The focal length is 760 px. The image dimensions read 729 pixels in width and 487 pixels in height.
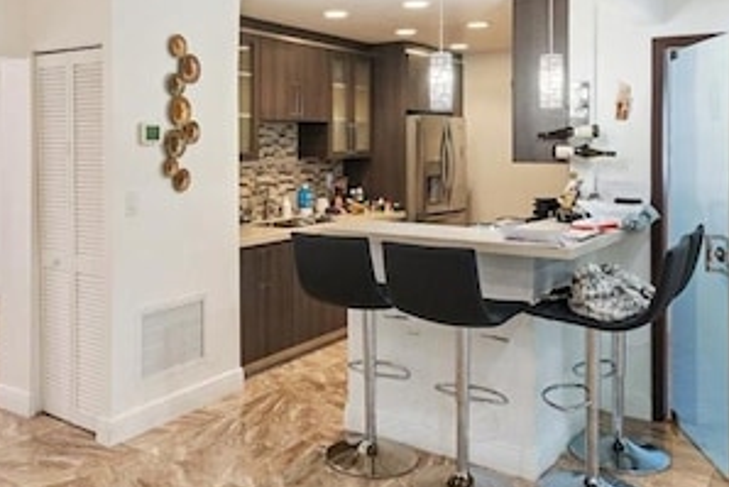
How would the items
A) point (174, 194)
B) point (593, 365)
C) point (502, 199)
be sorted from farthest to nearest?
1. point (502, 199)
2. point (174, 194)
3. point (593, 365)

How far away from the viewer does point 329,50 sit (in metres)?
6.23

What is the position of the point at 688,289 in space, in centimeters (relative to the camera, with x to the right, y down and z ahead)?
(168, 22, 426)

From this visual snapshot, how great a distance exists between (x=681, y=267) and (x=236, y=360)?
2.71 metres

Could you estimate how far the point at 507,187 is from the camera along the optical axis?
8.17 meters

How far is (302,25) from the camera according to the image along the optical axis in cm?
581

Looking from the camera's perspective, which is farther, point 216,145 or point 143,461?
point 216,145

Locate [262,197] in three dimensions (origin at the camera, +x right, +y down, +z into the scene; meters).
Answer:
(-0.83, -0.39, 6.08)

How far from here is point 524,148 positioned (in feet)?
15.7

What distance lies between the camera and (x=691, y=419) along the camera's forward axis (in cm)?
428

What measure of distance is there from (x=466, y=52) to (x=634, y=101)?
13.2 feet

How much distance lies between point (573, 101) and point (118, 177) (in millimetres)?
2647

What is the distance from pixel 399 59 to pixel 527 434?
156 inches

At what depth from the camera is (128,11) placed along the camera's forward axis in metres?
3.84

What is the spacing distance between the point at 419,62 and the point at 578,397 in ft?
12.1

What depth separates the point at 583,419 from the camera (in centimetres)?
432

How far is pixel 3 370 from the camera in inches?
174

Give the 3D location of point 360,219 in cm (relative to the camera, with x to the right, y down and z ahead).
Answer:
(-5, -22, 614)

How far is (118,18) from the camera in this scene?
3.79 meters

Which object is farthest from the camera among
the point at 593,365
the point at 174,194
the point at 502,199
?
the point at 502,199

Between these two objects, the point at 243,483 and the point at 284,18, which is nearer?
the point at 243,483

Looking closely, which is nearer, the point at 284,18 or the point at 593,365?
the point at 593,365

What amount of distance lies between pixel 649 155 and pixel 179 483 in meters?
3.04
